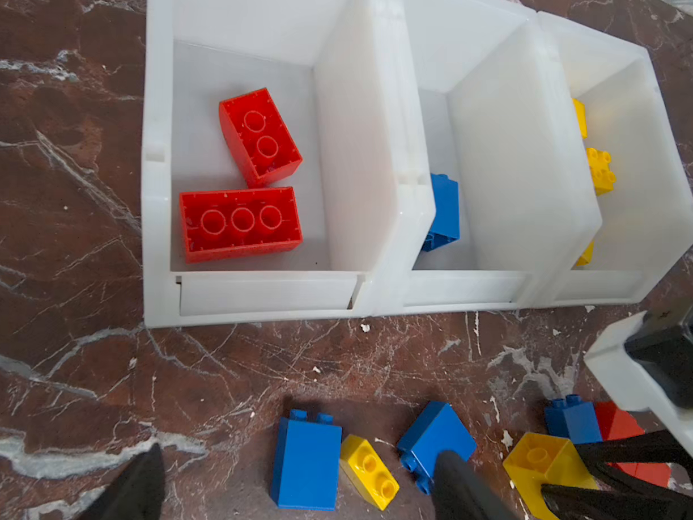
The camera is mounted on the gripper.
the blue lego at (x=308, y=439) measured width (millimetres): 34
direct distance the yellow brick at (x=361, y=463)–the blue lego at (x=308, y=439) (millimetres): 30
